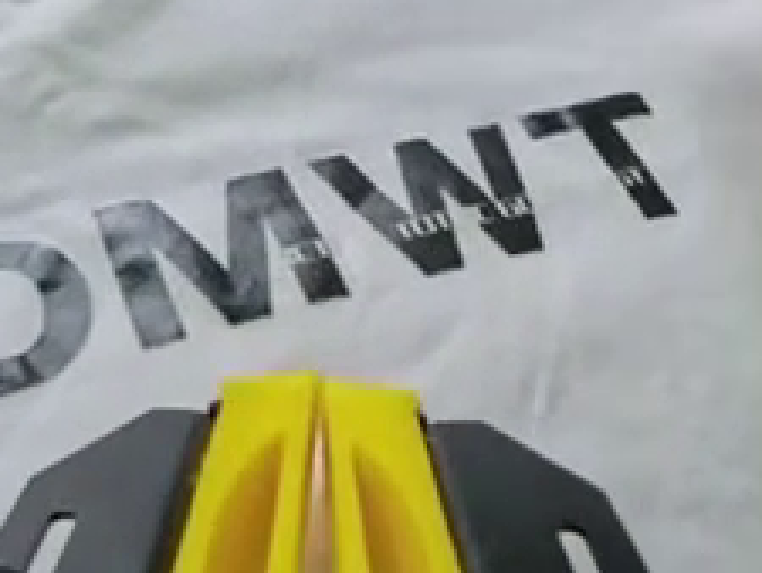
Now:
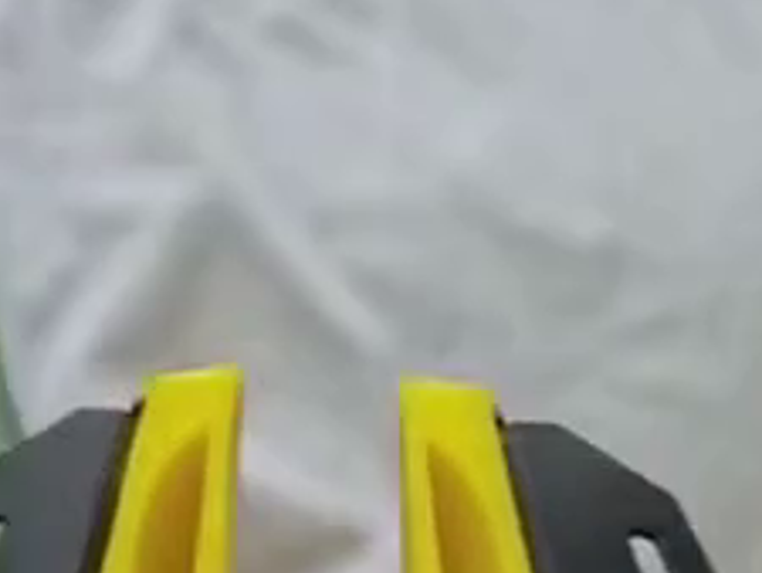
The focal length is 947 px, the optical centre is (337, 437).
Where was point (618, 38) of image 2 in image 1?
out of view
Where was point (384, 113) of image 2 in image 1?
out of view
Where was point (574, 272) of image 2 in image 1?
out of view
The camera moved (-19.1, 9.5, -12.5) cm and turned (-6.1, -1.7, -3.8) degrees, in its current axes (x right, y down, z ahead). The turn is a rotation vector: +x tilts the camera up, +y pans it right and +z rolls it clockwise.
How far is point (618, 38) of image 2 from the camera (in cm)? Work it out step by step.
In image 1: out of view, so can't triangulate
Depth by eye ~ 33.2 cm
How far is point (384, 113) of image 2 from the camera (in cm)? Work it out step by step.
In image 1: out of view, so can't triangulate
Depth by eye ~ 29.6 cm
